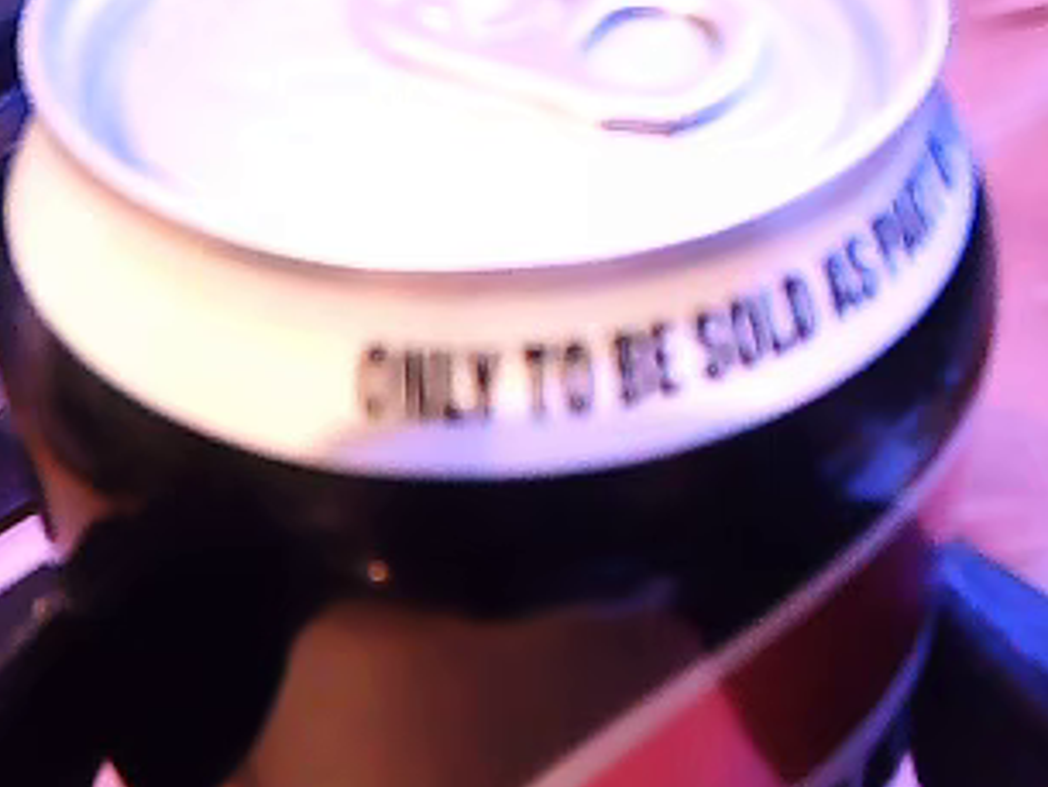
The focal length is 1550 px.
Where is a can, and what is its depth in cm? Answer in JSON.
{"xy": [496, 300], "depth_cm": 7.7}
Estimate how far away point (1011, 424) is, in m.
0.399
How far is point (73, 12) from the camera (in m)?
0.093
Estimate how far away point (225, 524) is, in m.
0.081
